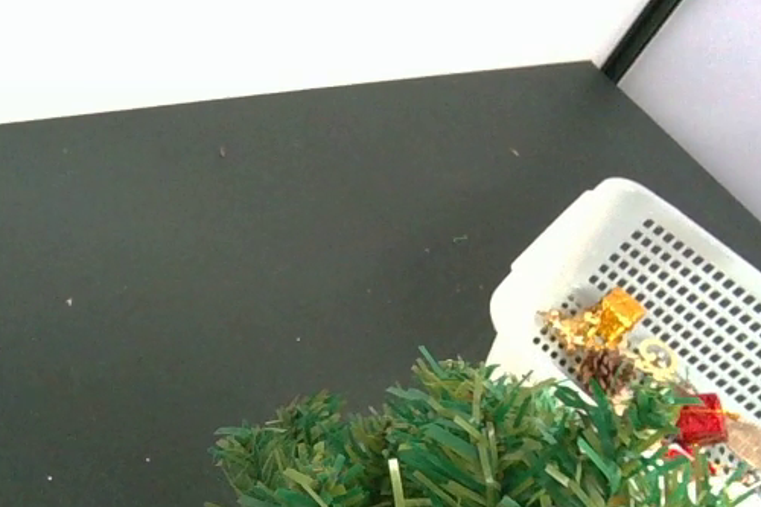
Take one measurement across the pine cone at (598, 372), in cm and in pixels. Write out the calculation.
Physical size ≈ 4.2 cm
Endpoints: (578, 371), (633, 375)
Apparent size = √((633 − 578)² + (375 − 371)²) = 55 px
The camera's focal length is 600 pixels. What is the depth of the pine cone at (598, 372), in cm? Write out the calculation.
Distance = focal length × physical size / apparent size = 600 × 4.2 / 55 = 45.8 cm
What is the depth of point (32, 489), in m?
0.34
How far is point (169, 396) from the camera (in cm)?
40.0
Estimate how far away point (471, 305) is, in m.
0.53
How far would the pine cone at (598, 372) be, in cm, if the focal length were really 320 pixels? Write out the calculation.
Distance = focal length × physical size / apparent size = 320 × 4.2 / 55 = 24.4 cm
